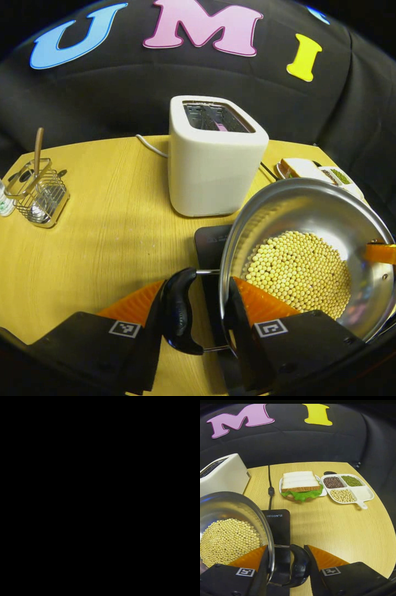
Q: Report the depth value at the spot at (215, 510). (in mm) Leave out the unit.
A: 171
Q: Report the depth value at the spot at (228, 482). (in mm) Leave out the unit.
A: 228
Q: what is distance of the spot at (247, 475) to the camera
(in mm) Leave out the unit.
A: 346
Q: How much is the distance from the spot at (205, 535) to the spot at (247, 475)? (in mm) Leave out the unit.
A: 286
Q: Please give distance of the spot at (250, 529) from the spot at (255, 526). (in mm) Leave out the unit.
A: 15
Q: How far from the camera would you say the spot at (205, 535) is? (in mm) Leave out the unit.
A: 143
Q: For this image, determine the depth of the spot at (225, 496). (in mm) Leave out the unit.
A: 163
Q: I'd like the distance from the camera to the spot at (255, 526). (in mm) Leave out the unit.
A: 170
